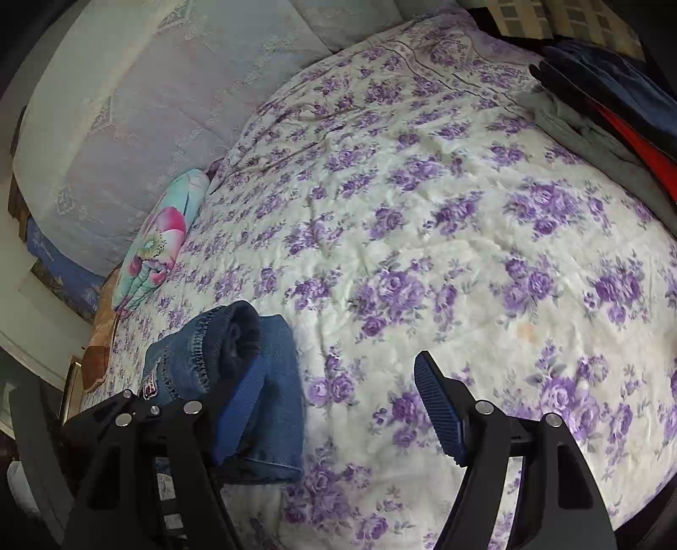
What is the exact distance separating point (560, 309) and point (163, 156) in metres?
1.058

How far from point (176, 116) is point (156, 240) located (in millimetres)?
444

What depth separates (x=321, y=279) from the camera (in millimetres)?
265

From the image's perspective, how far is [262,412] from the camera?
167 millimetres

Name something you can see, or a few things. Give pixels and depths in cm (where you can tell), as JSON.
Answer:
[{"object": "pale padded backrest", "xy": [126, 126]}, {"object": "doubled pant leg", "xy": [271, 360], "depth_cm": 20.0}]

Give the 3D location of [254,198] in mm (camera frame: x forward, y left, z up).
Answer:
(531, 189, 199)

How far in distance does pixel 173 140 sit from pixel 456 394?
99.2cm

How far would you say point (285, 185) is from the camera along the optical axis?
464mm

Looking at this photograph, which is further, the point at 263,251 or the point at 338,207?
the point at 263,251

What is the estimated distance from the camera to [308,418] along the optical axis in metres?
0.185

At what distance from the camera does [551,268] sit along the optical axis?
0.450 ft

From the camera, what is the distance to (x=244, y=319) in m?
0.203

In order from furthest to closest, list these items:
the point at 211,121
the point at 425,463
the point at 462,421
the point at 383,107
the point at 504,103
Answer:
1. the point at 211,121
2. the point at 383,107
3. the point at 504,103
4. the point at 425,463
5. the point at 462,421

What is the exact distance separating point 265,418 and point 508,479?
16.2cm

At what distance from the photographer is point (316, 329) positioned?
0.233 m

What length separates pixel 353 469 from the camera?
14.3 cm

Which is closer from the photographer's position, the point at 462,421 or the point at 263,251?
the point at 462,421

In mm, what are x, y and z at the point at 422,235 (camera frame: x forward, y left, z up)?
(224, -74, 48)
